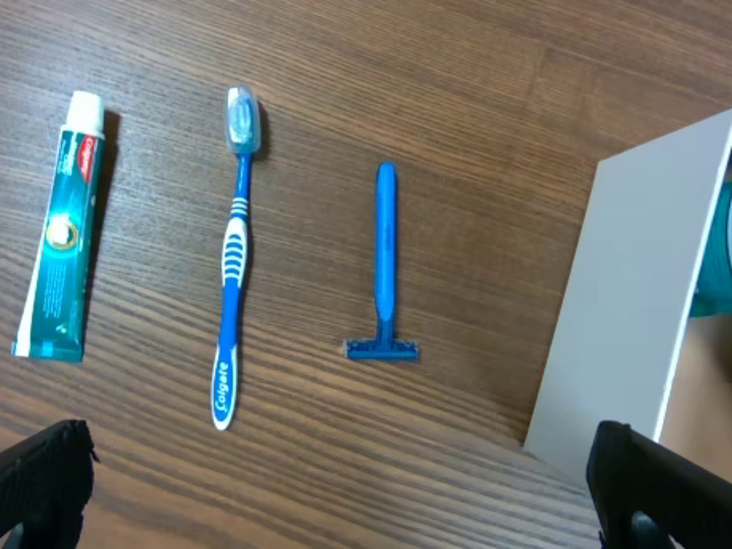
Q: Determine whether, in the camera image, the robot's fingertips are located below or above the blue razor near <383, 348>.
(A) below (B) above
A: (A)
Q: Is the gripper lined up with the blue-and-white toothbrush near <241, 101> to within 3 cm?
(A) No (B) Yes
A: (A)
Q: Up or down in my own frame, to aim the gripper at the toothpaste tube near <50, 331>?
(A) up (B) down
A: (B)
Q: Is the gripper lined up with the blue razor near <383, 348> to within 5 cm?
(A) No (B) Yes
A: (A)
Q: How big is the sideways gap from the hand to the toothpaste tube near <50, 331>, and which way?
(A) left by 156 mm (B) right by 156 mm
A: (A)
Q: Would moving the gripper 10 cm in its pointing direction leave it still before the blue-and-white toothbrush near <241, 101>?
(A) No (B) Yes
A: (B)
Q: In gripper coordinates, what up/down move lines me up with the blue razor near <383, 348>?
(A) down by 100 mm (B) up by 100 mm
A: (A)
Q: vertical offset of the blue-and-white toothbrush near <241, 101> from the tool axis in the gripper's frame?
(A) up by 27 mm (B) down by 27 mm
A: (A)
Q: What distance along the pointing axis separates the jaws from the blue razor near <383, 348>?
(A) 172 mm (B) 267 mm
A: (A)
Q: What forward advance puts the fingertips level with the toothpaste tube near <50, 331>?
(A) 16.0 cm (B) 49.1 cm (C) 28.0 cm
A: (A)
